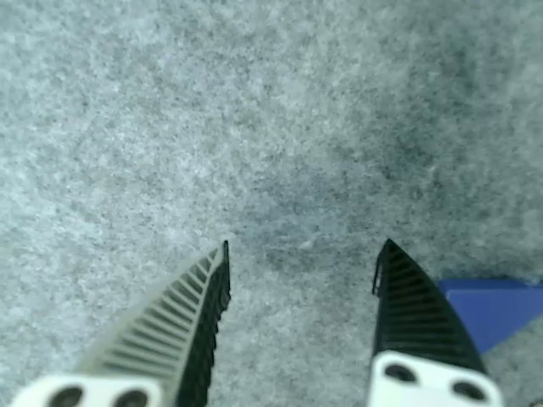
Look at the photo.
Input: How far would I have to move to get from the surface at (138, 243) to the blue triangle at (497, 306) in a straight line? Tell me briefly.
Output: Around 5.2 in, point to point.
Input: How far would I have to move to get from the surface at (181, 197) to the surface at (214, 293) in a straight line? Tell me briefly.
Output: Around 1.6 in, point to point.
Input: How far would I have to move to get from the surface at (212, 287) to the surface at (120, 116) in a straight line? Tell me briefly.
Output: Around 2.4 in, point to point.
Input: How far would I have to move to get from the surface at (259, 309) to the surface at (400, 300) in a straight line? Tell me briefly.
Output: Around 2.5 in, point to point.
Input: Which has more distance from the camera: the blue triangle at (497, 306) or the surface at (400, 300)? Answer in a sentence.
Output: The blue triangle at (497, 306) is further.
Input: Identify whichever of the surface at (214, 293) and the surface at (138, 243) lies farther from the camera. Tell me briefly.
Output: Probably the surface at (138, 243).
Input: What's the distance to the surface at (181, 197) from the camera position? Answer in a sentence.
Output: It's about 5.1 in away.
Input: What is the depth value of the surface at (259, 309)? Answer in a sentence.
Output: The surface at (259, 309) sits about 5.8 in away.
